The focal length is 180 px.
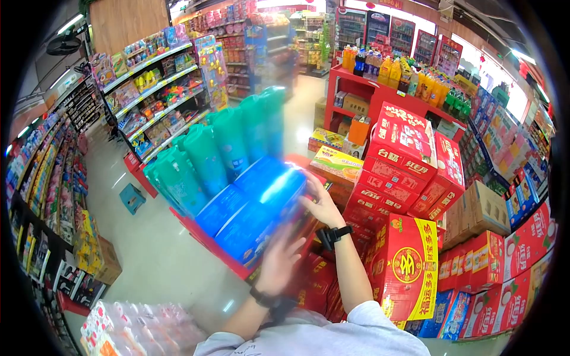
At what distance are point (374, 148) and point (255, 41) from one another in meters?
2.65

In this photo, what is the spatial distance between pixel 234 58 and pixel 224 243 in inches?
126.55

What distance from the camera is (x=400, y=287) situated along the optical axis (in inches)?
13.96

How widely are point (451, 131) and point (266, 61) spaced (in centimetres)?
266.7

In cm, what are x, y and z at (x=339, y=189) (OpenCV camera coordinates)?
(31.3, 6.3, 102.4)

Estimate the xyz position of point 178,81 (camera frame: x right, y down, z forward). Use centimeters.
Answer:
(-115.0, -105.0, 152.5)

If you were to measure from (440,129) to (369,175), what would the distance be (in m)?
1.95

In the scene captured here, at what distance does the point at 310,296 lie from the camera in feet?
3.29

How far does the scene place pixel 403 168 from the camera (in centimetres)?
42.2

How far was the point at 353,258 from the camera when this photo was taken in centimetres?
38.5

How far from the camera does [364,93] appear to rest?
1897 millimetres

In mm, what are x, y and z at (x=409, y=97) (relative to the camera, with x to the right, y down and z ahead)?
(1275, -827, 1415)

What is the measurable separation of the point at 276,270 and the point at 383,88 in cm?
182.7

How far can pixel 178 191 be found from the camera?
0.34 meters

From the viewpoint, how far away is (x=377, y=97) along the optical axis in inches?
60.46

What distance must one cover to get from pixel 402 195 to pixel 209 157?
21.67 inches

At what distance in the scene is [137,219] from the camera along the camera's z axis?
1726 mm

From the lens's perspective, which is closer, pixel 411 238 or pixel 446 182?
pixel 446 182

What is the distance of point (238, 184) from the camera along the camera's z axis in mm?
451
